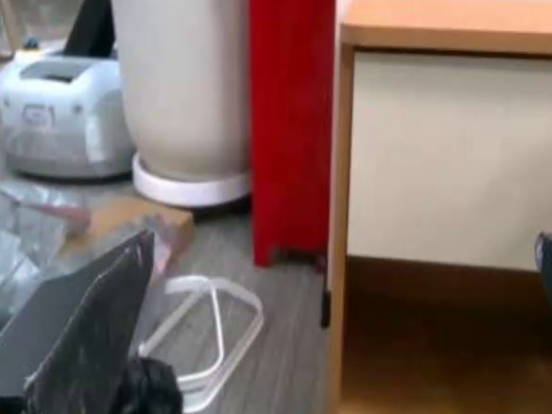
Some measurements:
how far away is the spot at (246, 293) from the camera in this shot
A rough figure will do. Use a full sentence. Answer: The spot at (246, 293) sits 35 inches from the camera.
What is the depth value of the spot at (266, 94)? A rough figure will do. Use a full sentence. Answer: The scene depth at the spot at (266, 94) is 35 inches.
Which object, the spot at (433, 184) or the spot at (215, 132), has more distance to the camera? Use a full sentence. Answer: For the spot at (433, 184) versus the spot at (215, 132), the deeper object is the spot at (215, 132).
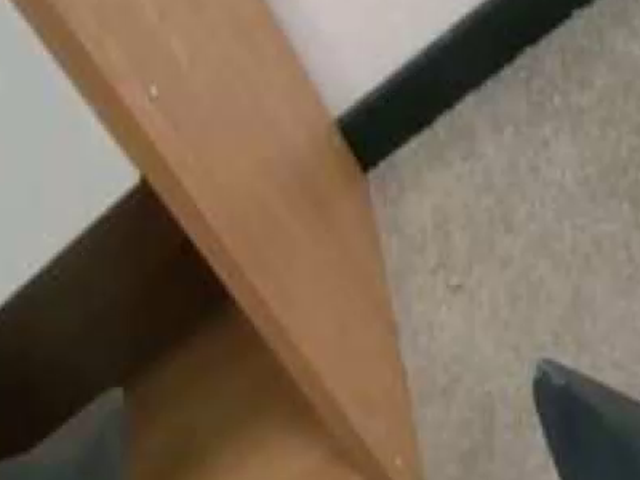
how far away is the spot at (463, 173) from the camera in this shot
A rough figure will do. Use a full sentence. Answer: The spot at (463, 173) sits 27 inches from the camera.
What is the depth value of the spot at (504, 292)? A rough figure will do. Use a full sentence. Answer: The scene depth at the spot at (504, 292) is 24 inches.
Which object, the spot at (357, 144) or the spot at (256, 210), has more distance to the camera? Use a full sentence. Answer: For the spot at (357, 144) versus the spot at (256, 210), the deeper object is the spot at (357, 144).
